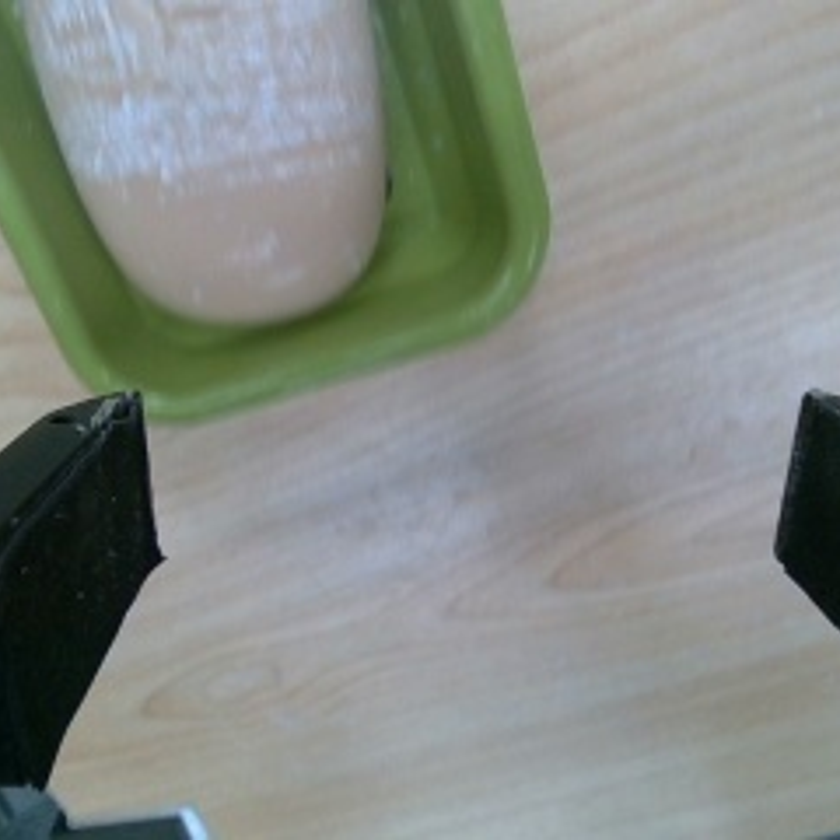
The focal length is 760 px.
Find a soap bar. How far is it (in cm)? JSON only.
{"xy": [211, 96], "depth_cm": 12.4}
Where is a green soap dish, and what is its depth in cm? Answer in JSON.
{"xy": [446, 278], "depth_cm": 14.8}
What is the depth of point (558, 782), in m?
0.235
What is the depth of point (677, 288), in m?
0.170
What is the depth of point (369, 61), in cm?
12.6
